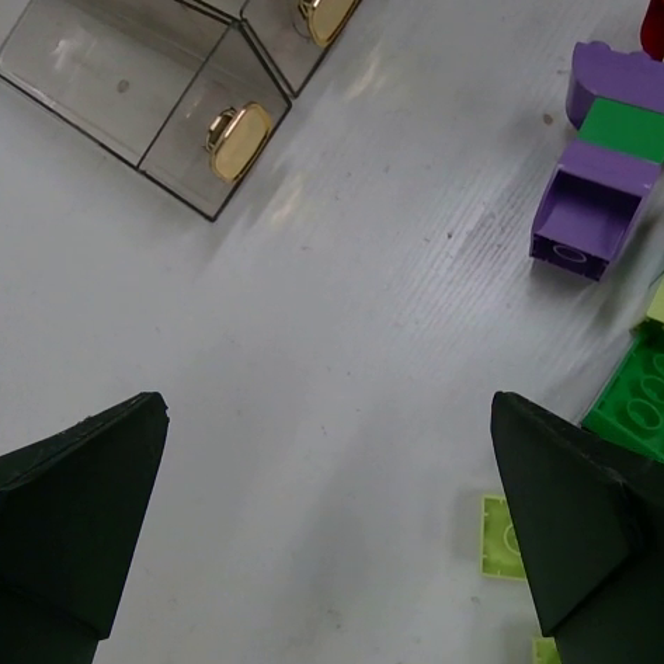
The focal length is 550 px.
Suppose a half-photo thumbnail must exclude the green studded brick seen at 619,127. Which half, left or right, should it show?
Left

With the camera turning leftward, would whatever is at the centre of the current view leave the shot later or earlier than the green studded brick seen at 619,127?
Later

